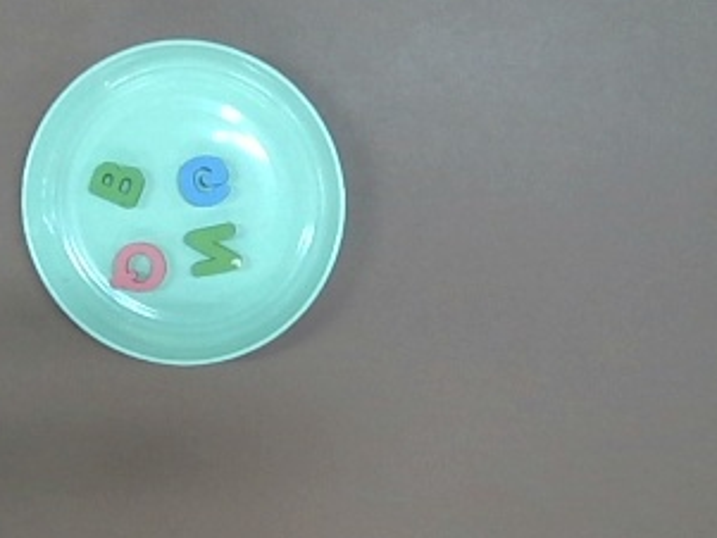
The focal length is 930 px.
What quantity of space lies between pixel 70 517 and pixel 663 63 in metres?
0.482

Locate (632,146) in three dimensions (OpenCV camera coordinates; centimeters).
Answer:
(17.0, -7.6, 60.3)

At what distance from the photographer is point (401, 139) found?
0.591 metres

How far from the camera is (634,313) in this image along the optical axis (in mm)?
614

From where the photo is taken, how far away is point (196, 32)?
57.4 cm

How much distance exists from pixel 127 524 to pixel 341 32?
13.83 inches

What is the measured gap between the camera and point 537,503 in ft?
2.044

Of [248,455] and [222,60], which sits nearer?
[222,60]

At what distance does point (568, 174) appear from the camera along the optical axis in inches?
23.68

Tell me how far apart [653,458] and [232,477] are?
0.280m

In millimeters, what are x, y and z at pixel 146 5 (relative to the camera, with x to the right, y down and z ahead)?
(-132, -163, 570)

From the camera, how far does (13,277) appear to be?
0.581 m

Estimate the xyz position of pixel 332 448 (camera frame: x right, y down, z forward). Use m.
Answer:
(-0.018, 0.120, 0.608)

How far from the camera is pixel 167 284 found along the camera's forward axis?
58.4 centimetres

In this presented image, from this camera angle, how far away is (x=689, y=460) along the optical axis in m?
0.628

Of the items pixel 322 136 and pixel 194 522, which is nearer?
pixel 322 136

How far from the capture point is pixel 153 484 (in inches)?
23.69

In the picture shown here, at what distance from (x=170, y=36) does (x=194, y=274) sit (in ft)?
0.489

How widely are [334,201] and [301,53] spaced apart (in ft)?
0.312

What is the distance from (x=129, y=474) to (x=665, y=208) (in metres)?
0.388
